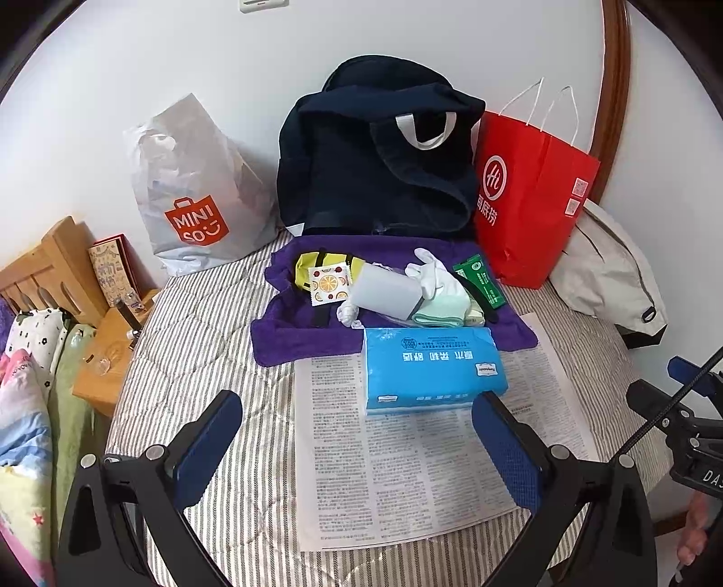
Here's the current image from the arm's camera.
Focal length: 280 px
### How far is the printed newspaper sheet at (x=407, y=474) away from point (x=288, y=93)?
62.8 cm

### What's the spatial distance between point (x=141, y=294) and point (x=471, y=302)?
89.0 cm

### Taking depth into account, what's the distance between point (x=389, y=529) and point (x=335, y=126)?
56.7 cm

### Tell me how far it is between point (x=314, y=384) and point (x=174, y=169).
34.4 cm

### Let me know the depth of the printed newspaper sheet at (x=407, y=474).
25.0 cm

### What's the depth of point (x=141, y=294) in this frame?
67.2 cm

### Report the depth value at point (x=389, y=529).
20.8 cm

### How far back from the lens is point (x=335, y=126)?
39.5 cm

